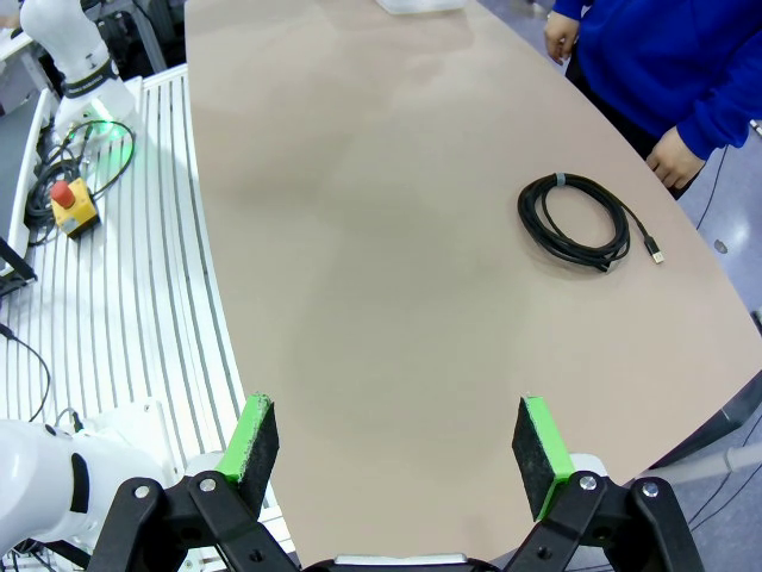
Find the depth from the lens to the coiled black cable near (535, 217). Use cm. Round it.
Approx. 46cm
